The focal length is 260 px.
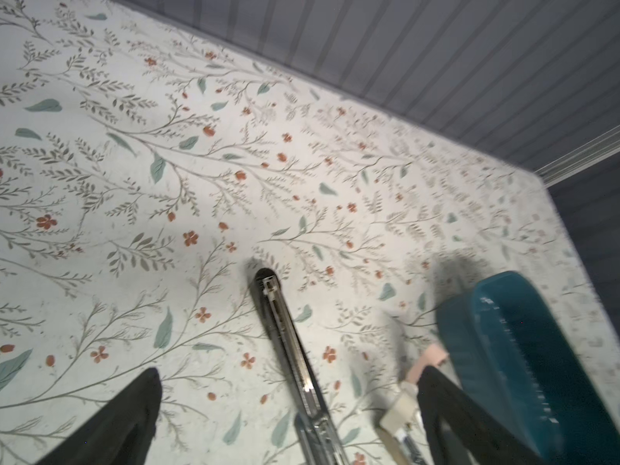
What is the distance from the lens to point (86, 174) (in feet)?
0.843

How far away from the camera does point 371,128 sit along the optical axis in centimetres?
51.1

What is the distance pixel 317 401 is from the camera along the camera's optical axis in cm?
24.9

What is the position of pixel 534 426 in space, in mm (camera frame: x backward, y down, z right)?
(-384, 250, 307)

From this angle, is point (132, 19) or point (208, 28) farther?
point (208, 28)

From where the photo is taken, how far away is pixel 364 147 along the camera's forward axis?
47.9cm

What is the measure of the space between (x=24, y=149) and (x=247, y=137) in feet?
0.794

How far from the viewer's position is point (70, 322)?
0.207 m

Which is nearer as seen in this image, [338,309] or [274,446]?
[274,446]

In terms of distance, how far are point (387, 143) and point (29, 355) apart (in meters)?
0.550

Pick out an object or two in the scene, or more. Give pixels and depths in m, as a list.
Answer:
- long black-and-chrome metal stapler [281, 318]: 0.261 m
- deep teal plastic tray [460, 338]: 0.344 m
- floral-print tabletop [78, 202]: 0.244 m
- ribbed grey wall [440, 60]: 0.515 m

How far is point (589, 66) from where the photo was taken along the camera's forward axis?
0.534m

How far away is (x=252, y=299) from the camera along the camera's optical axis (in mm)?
284

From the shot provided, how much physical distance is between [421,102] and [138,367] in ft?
2.158

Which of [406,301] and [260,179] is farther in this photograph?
[406,301]

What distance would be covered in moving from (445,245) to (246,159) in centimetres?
35.4

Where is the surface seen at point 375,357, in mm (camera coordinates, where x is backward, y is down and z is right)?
(-322, 141, 77)

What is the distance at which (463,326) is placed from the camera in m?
0.338
